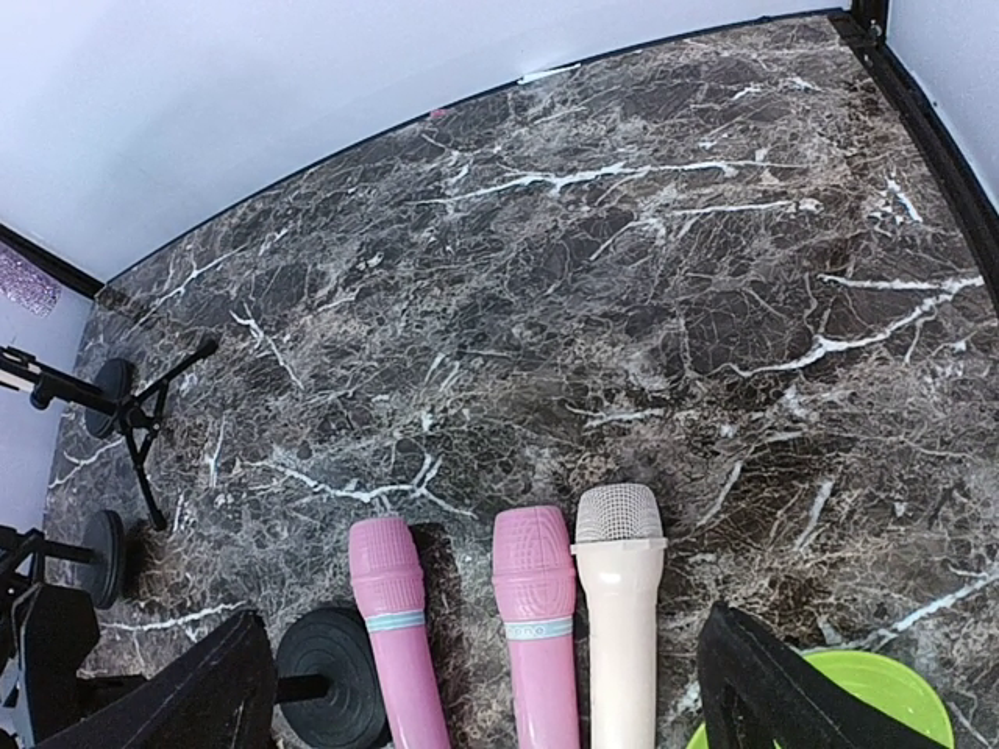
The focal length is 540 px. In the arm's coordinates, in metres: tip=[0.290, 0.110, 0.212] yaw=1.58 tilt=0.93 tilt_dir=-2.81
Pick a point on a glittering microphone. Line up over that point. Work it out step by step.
Glittering microphone: at (618, 546)
Going straight down, the gripper lands at: (628, 613)
Error right in the image ~ -0.002 m
Error up in the image ~ 0.033 m
Image right, in the arm's axes = (cos(yaw), sin(yaw)) = (cos(1.58), sin(1.58)) = (-0.009, 1.000)
Image up, in the arm's axes = (-sin(yaw), cos(yaw)) = (-1.000, -0.009)
Move = error right * image right + error up * image up = -0.002 * (-0.009, 1.000) + 0.033 * (-1.000, -0.009) = (-0.033, -0.002) m
Goal = tip + move = (0.290, 0.110) + (-0.033, -0.002) = (0.257, 0.108) m
Length of the move = sqrt((-0.033)**2 + (-0.002)**2) = 0.033 m
Lined up before the move (within 0.02 m)? 0.033 >= 0.02, so no
